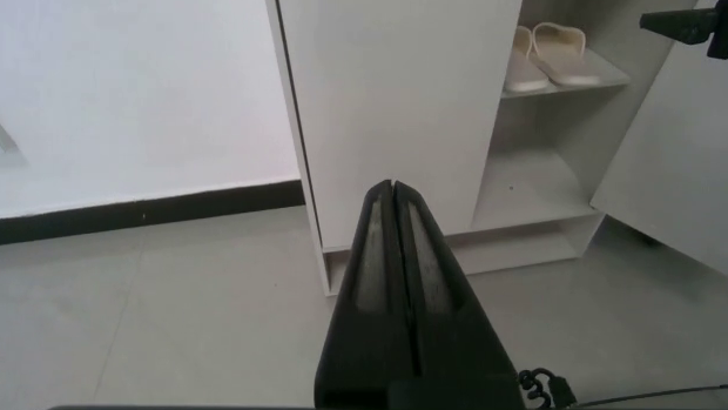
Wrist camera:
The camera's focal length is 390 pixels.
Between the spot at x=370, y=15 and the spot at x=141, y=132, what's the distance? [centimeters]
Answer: approximately 48.5 centimeters
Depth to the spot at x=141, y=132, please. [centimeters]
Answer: approximately 64.6 centimeters
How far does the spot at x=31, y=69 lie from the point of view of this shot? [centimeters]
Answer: approximately 56.1 centimeters
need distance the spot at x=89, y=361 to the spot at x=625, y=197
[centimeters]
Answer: approximately 84.2 centimeters
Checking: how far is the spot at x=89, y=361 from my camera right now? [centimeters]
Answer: approximately 58.3 centimeters
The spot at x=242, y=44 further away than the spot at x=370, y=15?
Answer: yes
